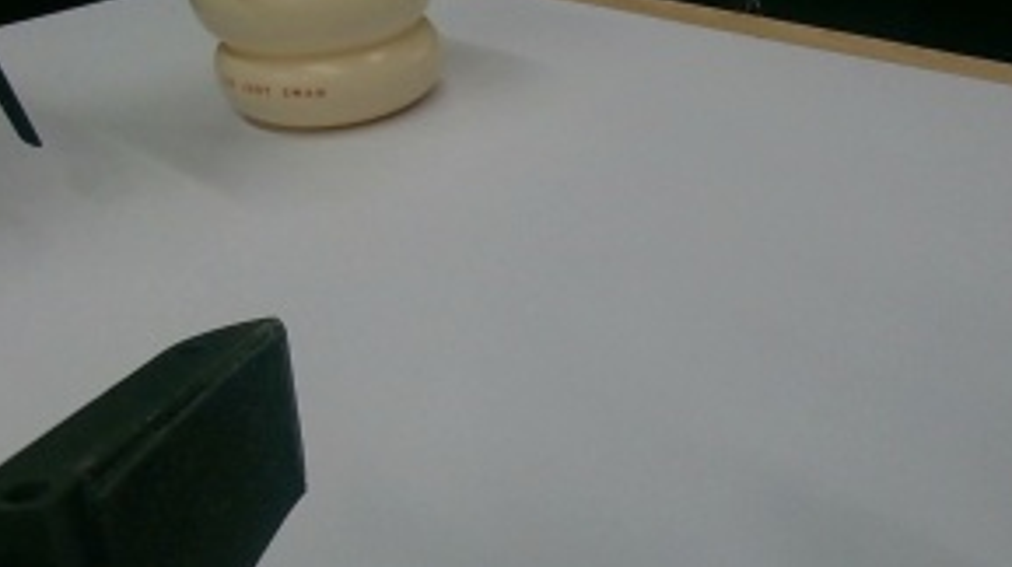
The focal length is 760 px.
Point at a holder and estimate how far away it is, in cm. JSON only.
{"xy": [327, 12], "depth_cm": 30.3}
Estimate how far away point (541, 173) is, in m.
0.30
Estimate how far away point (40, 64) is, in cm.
40.5
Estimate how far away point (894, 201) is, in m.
0.28
